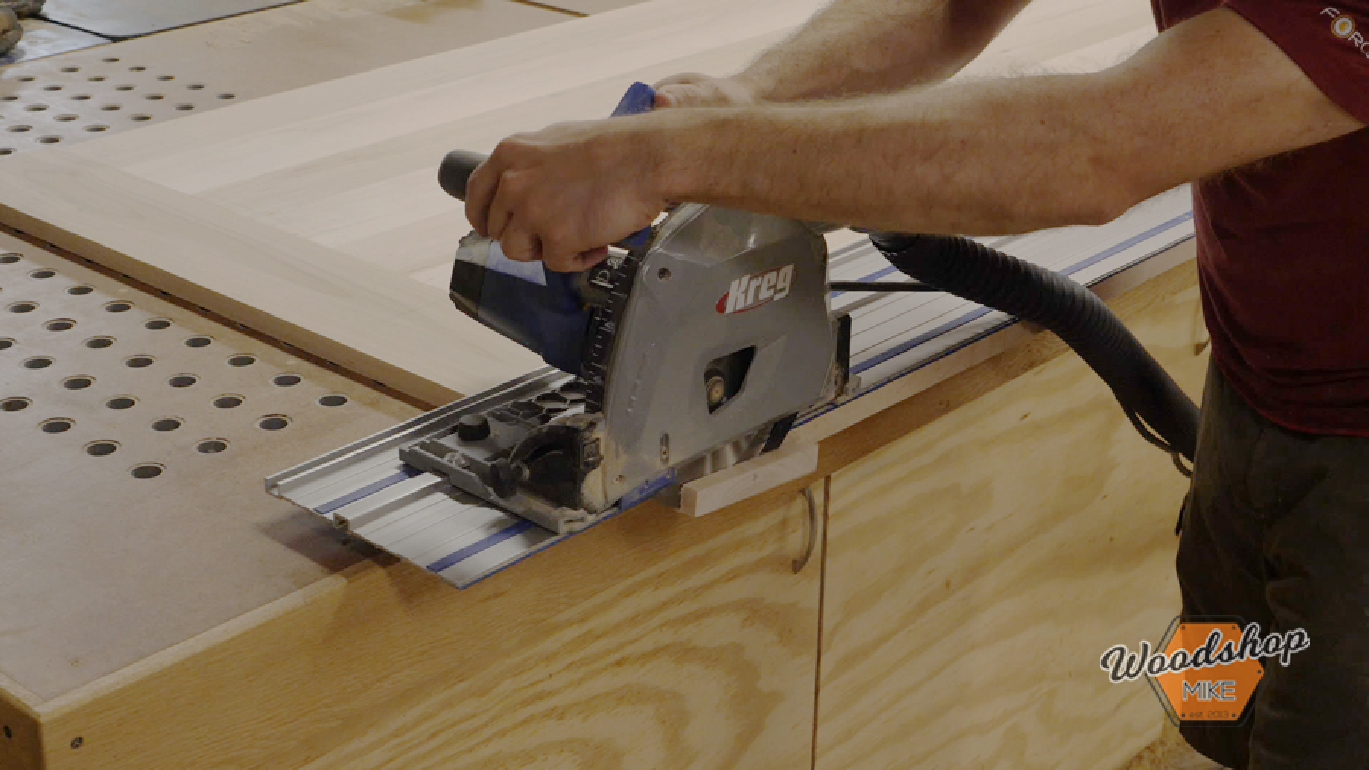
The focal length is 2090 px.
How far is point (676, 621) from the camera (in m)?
1.484
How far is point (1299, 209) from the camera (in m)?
1.418
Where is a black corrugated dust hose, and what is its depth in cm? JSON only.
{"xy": [1059, 318], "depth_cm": 156.6}
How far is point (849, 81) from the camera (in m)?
1.586
